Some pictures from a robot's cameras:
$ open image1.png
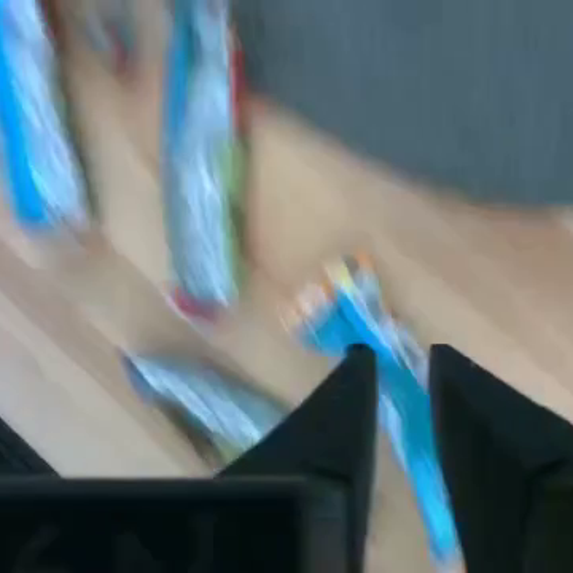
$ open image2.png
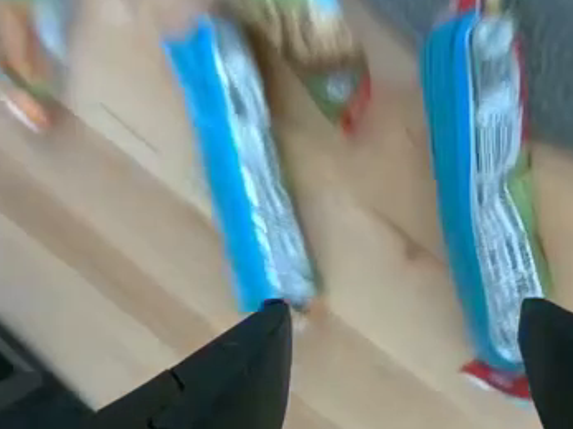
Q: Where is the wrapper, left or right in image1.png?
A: left
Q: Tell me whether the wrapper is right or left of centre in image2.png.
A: right
